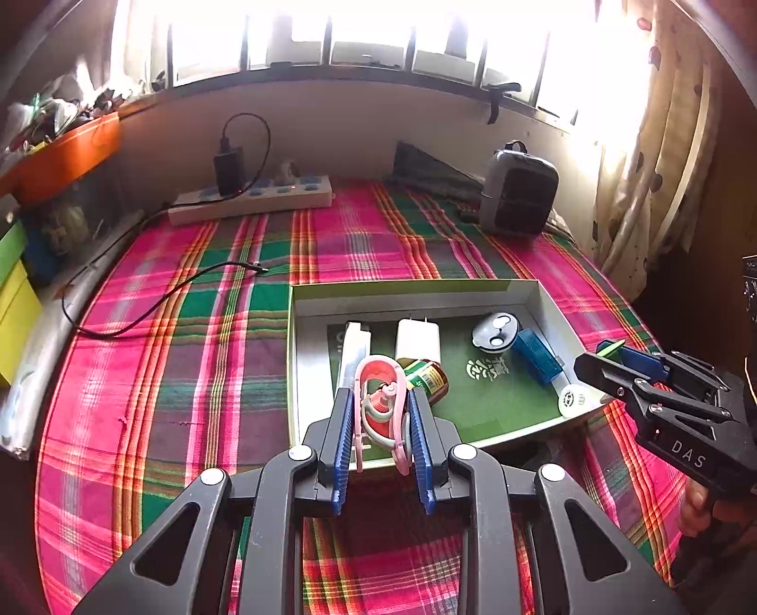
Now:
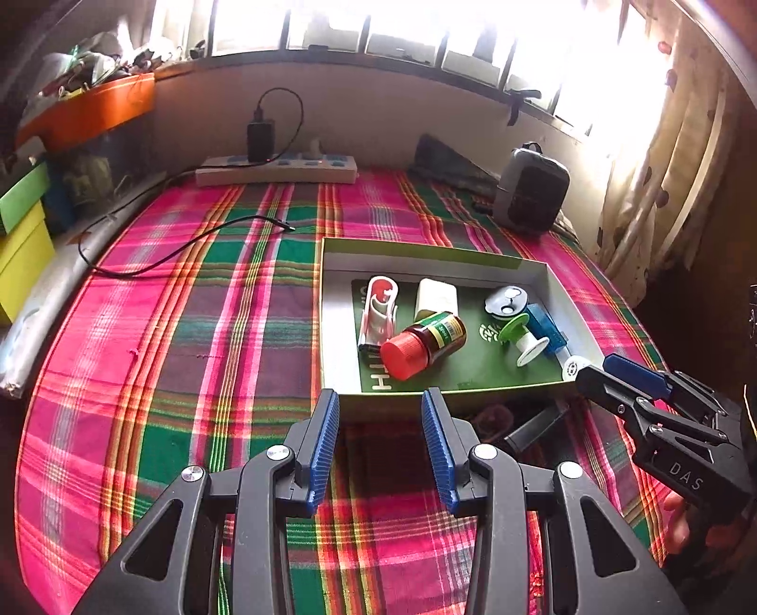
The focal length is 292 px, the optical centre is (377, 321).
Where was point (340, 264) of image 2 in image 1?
[314, 309]
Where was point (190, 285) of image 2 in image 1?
[167, 345]
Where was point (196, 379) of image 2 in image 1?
[181, 447]
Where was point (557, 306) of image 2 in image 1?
[551, 328]
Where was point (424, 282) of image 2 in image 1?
[403, 323]
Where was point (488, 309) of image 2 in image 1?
[475, 342]
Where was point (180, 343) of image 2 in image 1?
[163, 410]
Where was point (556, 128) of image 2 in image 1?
[540, 121]
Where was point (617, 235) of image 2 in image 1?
[613, 227]
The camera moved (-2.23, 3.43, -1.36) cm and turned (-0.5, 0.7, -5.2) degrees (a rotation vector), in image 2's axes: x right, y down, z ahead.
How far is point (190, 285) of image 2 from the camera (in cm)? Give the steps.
Match in image 1: (167, 345)
Lens distortion: too large to triangulate
Depth by eye ~ 22.0 cm
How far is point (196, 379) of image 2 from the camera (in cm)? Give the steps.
Match in image 1: (181, 447)
Lens distortion: too large to triangulate
Depth by eye ~ 16.7 cm
